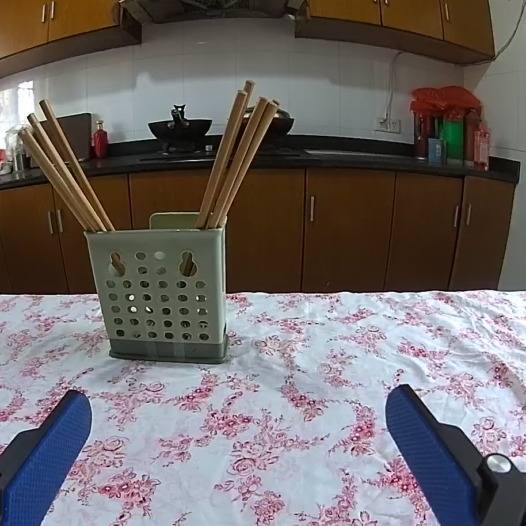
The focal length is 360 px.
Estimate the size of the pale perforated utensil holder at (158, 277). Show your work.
True size ≈ 15.5 cm
Edge pixels: (155, 214), (158, 360)
Apparent size = √((158 - 155)² + (360 - 214)²) = 146 px
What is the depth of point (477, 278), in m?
1.609
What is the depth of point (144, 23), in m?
1.572
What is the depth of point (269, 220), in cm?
151.1
